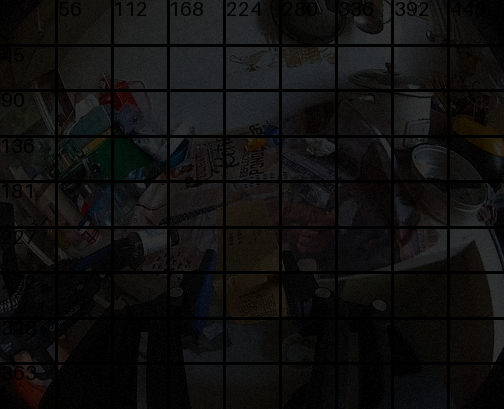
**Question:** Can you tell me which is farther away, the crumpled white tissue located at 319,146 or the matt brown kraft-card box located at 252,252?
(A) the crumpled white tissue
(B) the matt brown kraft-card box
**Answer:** A

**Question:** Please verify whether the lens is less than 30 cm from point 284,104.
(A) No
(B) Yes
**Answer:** A

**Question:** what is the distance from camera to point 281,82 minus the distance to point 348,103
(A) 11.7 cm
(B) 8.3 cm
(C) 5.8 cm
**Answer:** A

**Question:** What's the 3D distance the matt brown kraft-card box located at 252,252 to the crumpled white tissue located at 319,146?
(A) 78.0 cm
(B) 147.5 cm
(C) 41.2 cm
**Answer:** C

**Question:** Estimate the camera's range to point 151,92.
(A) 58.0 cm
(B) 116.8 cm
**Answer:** A

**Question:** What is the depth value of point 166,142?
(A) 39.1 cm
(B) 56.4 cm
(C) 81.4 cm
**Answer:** B

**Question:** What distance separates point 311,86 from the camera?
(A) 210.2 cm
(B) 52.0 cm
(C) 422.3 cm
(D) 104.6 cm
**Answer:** B

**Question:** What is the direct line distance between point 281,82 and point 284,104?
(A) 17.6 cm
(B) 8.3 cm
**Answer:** B

